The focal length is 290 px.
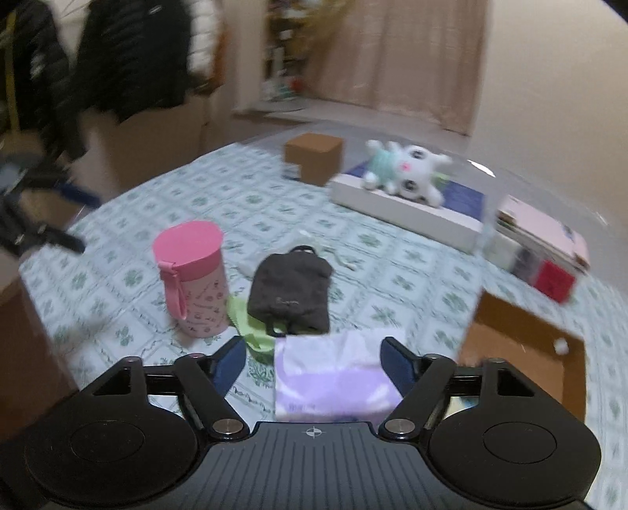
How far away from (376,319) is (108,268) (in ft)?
1.603

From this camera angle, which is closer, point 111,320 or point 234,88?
point 111,320

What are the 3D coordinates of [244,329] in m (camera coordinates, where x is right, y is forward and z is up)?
(-0.091, 0.381, -0.077)

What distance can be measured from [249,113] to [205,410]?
1.962 m

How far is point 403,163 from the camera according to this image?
1.895ft

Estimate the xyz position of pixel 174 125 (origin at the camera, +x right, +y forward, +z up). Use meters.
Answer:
(-0.815, 1.434, 0.858)

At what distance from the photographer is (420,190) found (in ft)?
1.908

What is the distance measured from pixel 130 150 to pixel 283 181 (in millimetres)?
1122

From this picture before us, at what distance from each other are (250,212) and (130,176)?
121.0 centimetres

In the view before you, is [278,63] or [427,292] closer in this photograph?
[427,292]

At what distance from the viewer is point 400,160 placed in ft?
1.911

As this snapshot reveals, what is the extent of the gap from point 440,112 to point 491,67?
2.826ft

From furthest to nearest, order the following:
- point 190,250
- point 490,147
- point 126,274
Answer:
point 490,147 > point 126,274 > point 190,250

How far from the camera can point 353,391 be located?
26.2 cm

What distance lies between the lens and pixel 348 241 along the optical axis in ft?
1.879

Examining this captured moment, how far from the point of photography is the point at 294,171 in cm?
75.9

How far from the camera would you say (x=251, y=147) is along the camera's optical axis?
962 millimetres

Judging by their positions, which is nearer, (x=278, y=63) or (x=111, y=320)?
(x=111, y=320)

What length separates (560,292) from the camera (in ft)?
1.476

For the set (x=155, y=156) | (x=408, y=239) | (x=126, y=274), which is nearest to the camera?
(x=126, y=274)

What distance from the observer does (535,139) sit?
3.103ft

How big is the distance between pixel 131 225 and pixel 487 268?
2.552ft

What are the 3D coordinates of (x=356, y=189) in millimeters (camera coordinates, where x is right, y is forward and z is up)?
(98, 638, 185)
